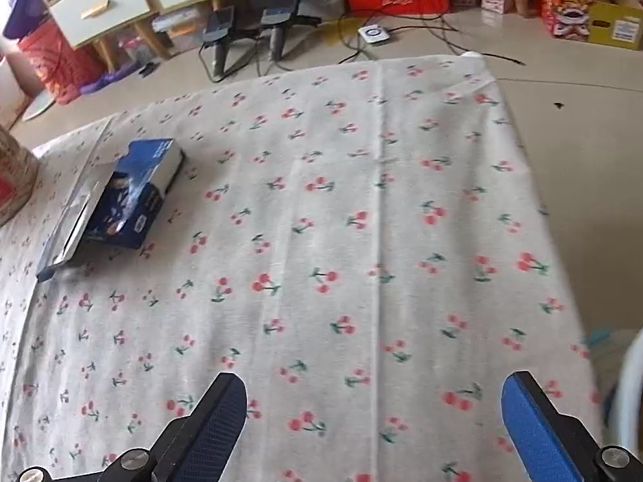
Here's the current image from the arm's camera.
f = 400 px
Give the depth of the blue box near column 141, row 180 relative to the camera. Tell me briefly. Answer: About 10.2 in from the camera.
